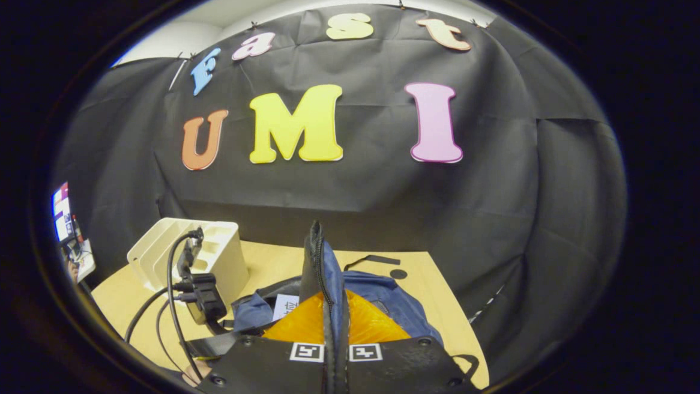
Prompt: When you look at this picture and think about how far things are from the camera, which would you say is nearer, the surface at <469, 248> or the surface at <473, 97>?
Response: the surface at <473, 97>

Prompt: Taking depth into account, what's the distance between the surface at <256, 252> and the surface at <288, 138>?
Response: 49.0 centimeters

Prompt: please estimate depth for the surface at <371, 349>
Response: 5.7 centimeters

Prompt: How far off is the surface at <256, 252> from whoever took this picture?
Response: 65.5 centimeters

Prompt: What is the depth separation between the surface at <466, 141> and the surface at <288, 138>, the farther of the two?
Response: 13.0 centimeters

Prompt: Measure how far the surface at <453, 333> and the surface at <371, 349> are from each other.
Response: 42.0 centimeters

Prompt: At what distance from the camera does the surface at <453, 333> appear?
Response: 28.9 centimeters

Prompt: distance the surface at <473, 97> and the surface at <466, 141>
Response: 18.7 centimeters

